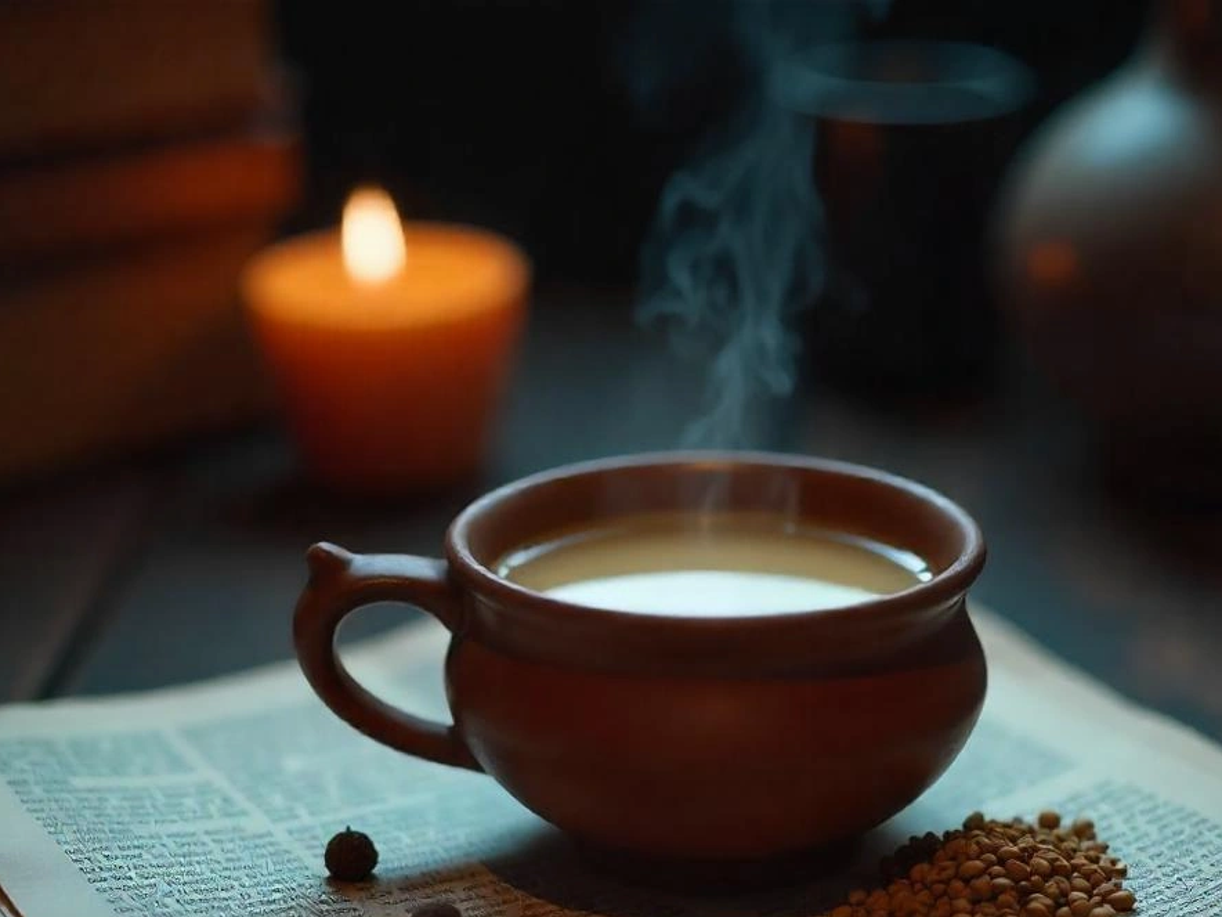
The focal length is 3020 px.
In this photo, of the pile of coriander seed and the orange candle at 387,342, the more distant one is the orange candle.
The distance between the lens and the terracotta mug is 506 mm.
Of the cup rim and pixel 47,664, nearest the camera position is the cup rim.
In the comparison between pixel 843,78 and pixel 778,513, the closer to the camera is pixel 778,513.
